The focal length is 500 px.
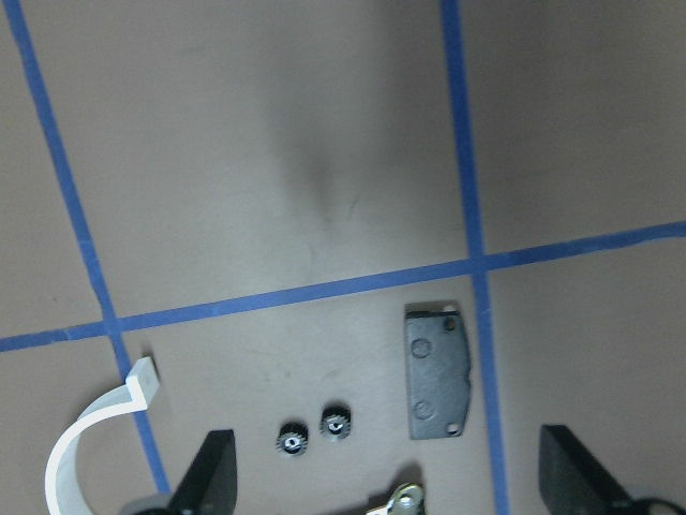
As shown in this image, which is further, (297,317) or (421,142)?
(297,317)

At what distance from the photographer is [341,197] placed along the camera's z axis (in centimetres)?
31.3

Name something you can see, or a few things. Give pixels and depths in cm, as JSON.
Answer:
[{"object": "gears", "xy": [293, 440], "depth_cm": 36.0}]

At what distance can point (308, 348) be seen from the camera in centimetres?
34.1

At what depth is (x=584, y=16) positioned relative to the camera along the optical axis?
283 millimetres

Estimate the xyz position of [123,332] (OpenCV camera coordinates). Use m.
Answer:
(-0.152, 0.050, 0.341)

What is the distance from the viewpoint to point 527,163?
0.306 meters

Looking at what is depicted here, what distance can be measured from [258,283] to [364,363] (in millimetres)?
91

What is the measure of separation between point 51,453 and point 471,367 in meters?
0.295

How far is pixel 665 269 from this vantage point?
1.058ft

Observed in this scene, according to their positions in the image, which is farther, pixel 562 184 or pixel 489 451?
pixel 489 451

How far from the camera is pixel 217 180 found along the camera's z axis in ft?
1.023

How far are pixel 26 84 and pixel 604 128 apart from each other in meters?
0.348

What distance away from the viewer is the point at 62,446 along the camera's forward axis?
1.117ft

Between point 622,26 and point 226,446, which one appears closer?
point 226,446

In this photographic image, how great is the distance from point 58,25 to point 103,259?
0.466 feet

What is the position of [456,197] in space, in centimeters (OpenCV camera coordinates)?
(6.9, -3.9, 31.2)

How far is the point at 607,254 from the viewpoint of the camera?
320 millimetres
